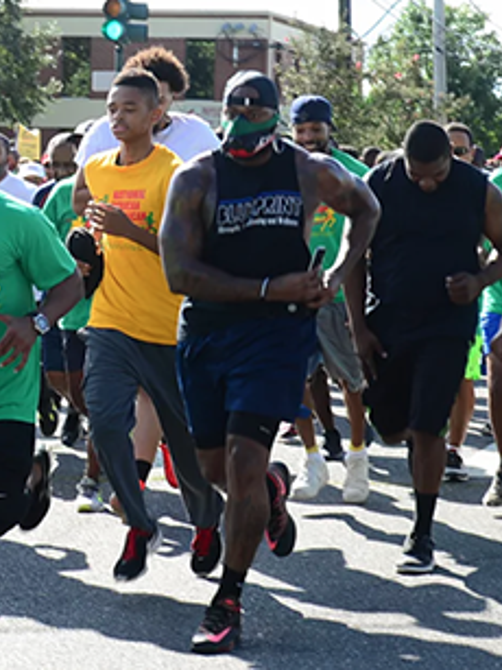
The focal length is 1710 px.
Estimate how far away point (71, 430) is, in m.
11.32
